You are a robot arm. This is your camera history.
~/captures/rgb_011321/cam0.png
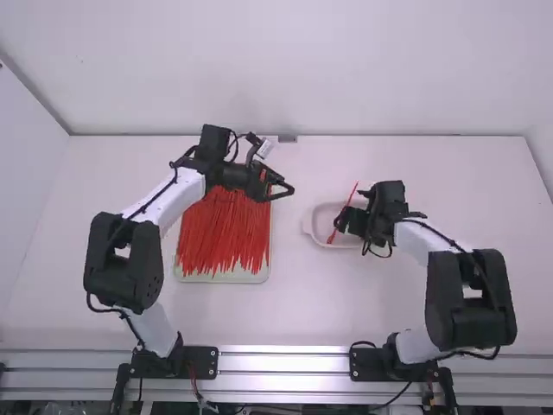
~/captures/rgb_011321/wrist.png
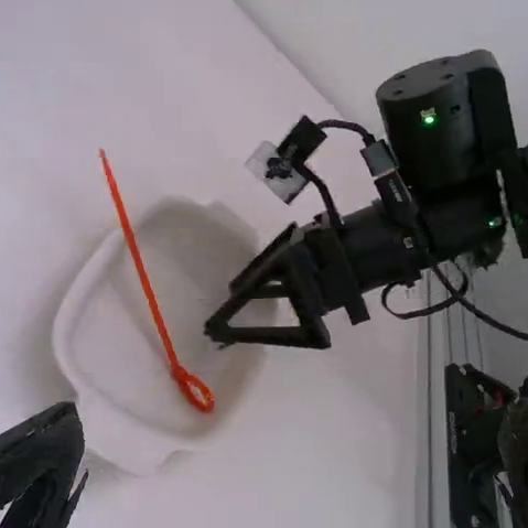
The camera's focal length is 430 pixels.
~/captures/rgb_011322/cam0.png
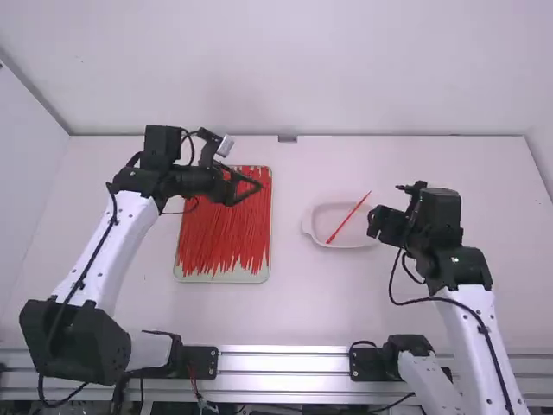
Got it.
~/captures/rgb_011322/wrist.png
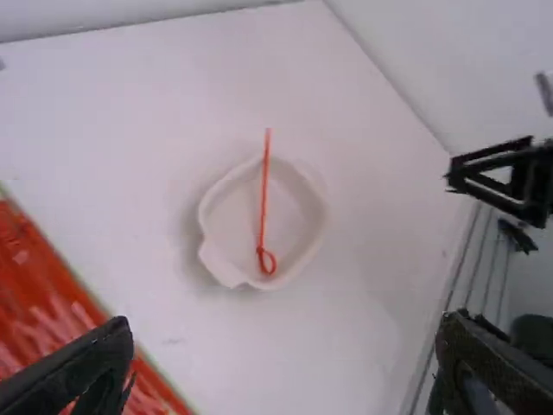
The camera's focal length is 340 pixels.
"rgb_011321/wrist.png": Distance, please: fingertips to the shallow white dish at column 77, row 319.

0.237 metres

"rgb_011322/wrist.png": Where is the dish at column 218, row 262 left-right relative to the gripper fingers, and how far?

Left: 0.071 metres

